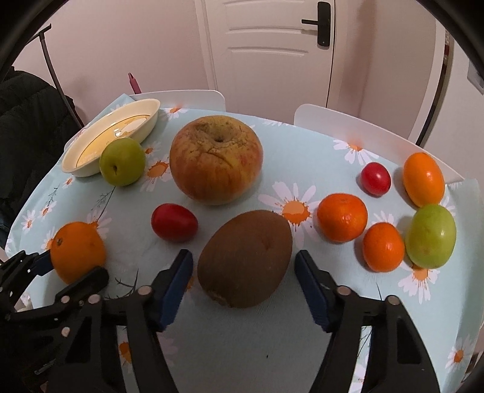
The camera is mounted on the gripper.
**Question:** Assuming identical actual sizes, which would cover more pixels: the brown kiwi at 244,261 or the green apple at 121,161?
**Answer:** The brown kiwi

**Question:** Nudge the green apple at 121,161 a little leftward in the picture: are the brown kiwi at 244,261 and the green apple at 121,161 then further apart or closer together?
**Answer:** Further apart

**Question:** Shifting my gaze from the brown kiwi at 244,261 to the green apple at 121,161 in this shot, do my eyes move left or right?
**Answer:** Left

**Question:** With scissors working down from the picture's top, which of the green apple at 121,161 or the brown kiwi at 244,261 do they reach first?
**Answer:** The green apple

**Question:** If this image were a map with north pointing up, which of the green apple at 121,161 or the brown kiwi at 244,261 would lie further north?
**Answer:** The green apple

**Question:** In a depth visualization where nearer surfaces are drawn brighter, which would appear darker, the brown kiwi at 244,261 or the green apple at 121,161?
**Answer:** The green apple

